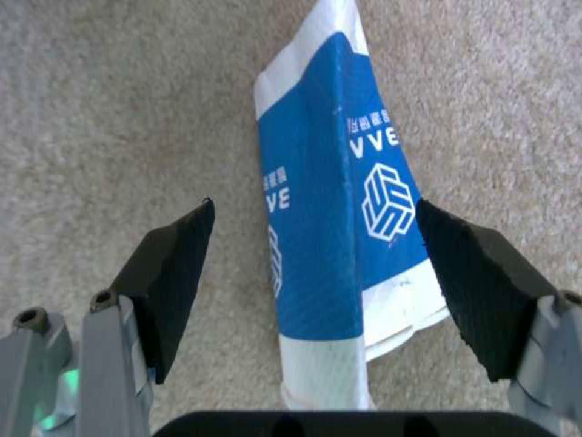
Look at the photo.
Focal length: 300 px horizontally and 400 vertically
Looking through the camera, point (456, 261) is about 0.104 meters away.
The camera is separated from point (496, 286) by 0.086 meters.
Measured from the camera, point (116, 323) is 0.071 meters away.
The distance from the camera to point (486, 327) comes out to 0.091 meters.
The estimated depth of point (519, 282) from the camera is 0.081 meters.
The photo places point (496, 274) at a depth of 0.086 meters.
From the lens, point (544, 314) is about 0.073 meters away.
